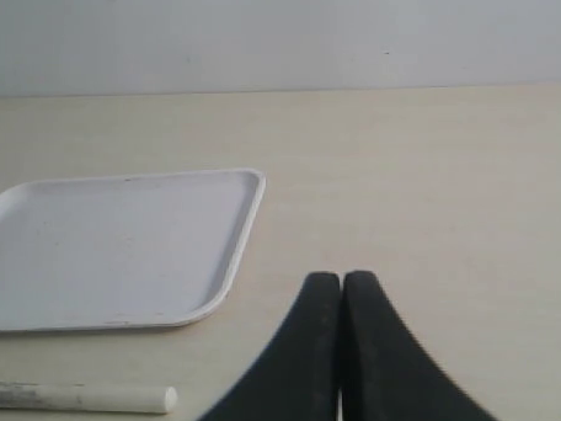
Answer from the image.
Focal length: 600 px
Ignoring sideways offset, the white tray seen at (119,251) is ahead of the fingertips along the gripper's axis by 32cm.
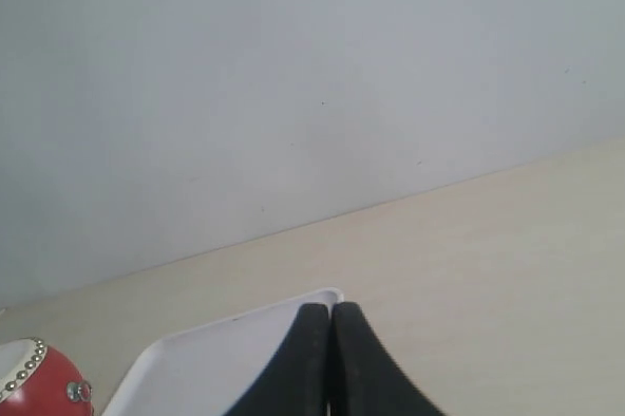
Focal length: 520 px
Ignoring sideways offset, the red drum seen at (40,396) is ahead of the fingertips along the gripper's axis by 27cm.
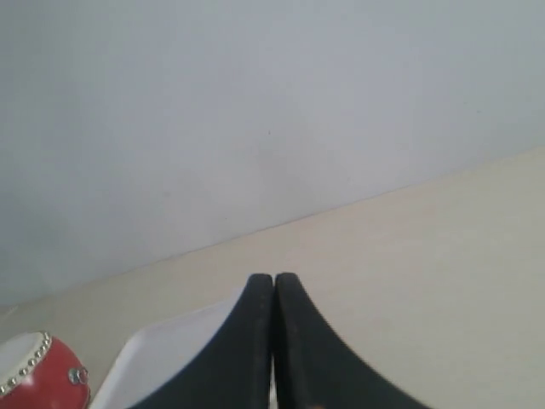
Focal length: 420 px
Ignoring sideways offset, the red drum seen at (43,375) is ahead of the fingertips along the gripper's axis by 25cm.
